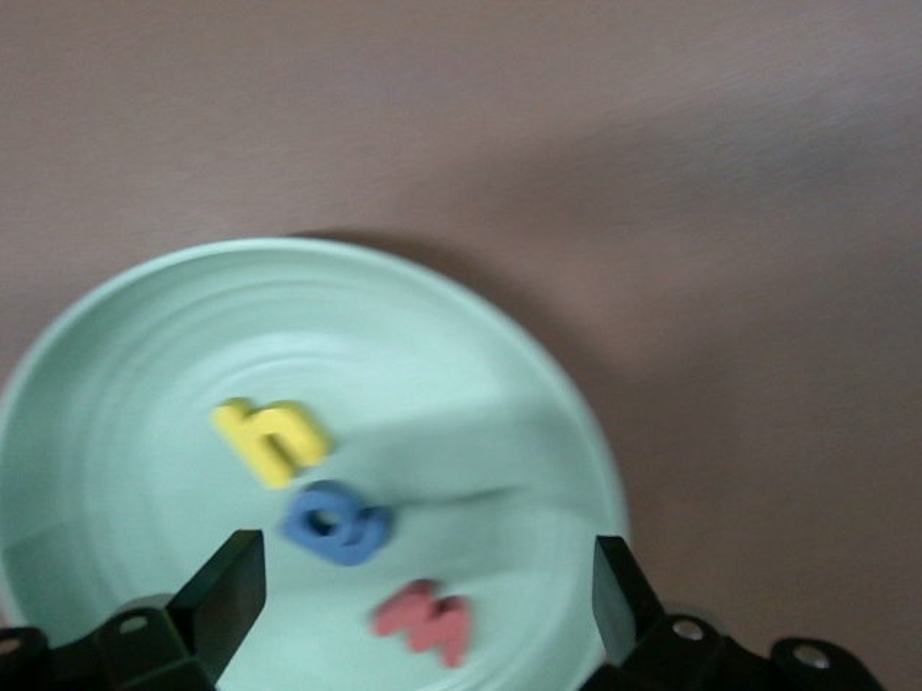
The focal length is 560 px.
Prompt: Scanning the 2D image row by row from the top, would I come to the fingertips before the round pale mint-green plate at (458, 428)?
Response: no

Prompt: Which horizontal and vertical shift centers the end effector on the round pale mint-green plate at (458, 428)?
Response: right: 0.8 cm, up: 3.6 cm

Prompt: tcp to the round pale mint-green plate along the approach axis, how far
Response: approximately 2.0 cm

